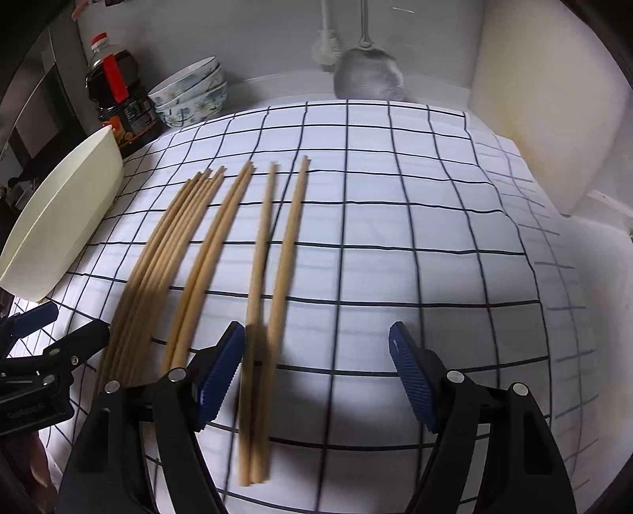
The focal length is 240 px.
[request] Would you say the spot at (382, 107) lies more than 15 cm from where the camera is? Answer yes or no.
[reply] Yes.
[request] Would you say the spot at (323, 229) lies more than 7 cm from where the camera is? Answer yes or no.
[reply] Yes.
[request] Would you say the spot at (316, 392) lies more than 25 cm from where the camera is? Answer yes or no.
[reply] No.
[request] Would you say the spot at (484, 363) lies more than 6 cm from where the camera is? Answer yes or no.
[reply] Yes.
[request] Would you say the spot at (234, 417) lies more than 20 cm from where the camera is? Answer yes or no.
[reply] No.
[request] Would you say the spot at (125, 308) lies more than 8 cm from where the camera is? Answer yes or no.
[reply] Yes.
